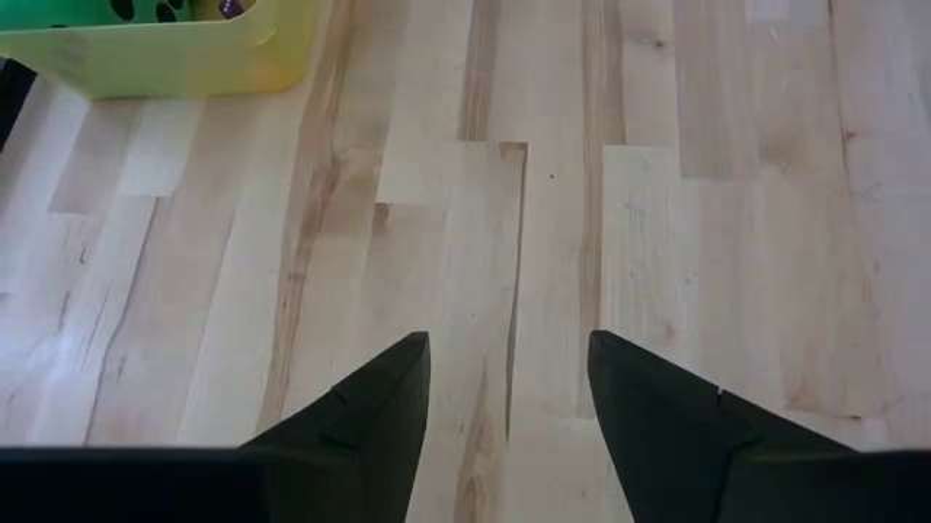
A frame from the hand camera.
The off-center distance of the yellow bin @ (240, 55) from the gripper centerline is 0.146m left.
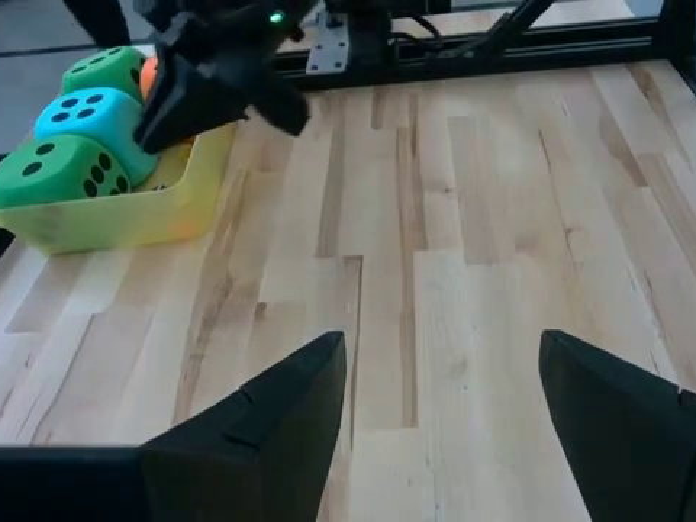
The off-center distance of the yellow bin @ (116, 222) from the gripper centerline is 0.266m left.
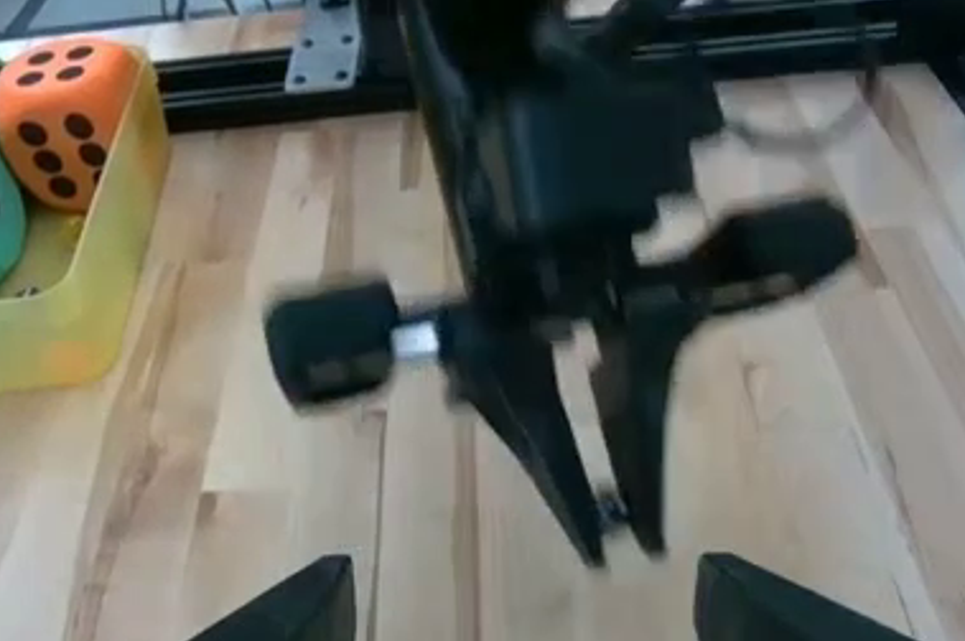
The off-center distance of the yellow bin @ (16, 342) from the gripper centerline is 0.231m left.
